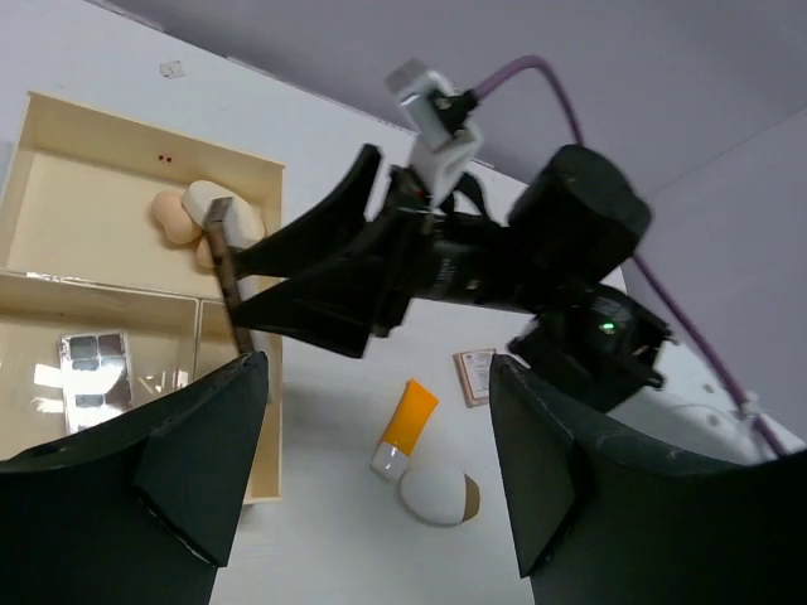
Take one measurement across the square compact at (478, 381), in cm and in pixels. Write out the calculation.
Real size ≈ 7.2 cm
Edge pixels: (473, 350), (482, 405)
Apparent size = sqrt((482 - 473)^2 + (405 - 350)^2) = 56 px
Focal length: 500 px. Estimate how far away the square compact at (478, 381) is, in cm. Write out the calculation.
Distance = focal length * real size / apparent size = 500 * 7.2 / 56 = 64.3 cm
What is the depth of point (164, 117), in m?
0.544
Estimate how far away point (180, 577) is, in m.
0.092
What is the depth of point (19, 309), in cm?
40.5
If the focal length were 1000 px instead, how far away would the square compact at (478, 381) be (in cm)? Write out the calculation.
Distance = focal length * real size / apparent size = 1000 * 7.2 / 56 = 128.6 cm
